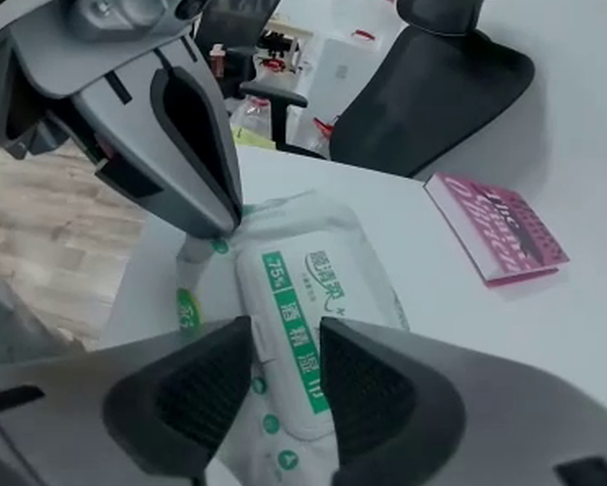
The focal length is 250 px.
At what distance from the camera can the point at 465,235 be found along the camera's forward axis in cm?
27.5

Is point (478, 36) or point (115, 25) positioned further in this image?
point (478, 36)

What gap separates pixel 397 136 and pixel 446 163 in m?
0.165

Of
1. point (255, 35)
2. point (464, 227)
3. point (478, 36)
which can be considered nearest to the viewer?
point (464, 227)

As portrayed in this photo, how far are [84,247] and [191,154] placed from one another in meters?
1.194

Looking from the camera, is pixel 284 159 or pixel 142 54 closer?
pixel 142 54

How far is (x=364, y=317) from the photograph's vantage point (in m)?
0.132

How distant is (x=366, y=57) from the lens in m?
0.917

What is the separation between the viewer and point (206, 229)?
128 mm

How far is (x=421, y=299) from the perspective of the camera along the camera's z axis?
21.8cm

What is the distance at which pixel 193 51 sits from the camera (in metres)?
0.111

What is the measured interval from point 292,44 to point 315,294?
353.8cm

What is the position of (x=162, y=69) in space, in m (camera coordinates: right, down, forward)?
(-0.067, -0.081, 0.088)

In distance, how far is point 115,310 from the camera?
0.132 metres

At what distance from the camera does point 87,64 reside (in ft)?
0.178

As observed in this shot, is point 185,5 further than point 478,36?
No

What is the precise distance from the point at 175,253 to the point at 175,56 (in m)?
0.129

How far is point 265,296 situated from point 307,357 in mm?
37

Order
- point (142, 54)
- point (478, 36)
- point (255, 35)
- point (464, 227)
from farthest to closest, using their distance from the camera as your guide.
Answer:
point (255, 35) → point (478, 36) → point (464, 227) → point (142, 54)

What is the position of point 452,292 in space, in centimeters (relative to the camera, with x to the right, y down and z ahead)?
(15.0, 5.3, 23.3)

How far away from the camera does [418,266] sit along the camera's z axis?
0.789ft

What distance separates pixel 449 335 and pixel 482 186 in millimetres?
268

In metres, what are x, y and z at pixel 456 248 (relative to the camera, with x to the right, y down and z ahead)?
(0.182, 0.011, 0.275)
